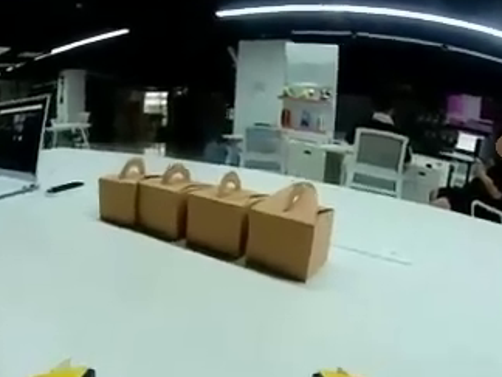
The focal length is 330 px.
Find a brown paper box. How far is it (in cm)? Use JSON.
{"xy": [161, 199], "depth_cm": 52.9}
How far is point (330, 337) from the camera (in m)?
0.304
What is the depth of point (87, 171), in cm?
111.0
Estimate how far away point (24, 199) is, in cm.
72.6
